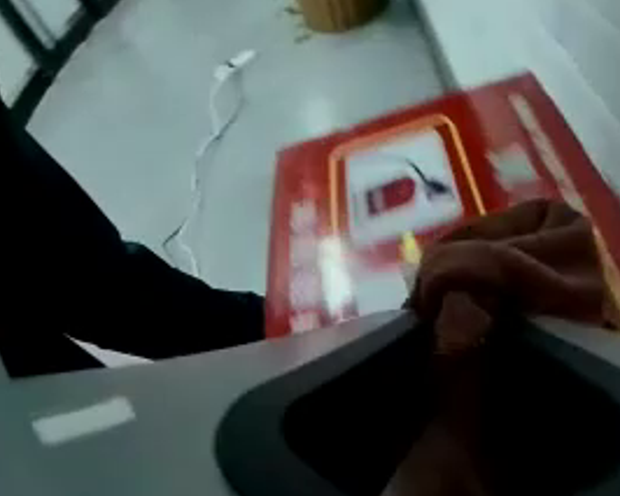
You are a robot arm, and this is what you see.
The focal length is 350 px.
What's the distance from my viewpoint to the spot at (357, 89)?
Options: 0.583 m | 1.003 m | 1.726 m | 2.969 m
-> 1.003 m
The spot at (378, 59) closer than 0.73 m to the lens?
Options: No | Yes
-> No
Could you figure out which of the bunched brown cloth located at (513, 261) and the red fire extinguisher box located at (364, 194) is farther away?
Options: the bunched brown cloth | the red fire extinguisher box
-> the red fire extinguisher box
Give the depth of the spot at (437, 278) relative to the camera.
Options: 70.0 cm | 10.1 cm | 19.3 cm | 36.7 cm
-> 10.1 cm
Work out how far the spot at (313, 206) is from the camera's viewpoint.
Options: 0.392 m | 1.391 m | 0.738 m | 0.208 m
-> 0.208 m
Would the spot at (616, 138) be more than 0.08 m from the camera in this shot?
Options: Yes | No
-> Yes
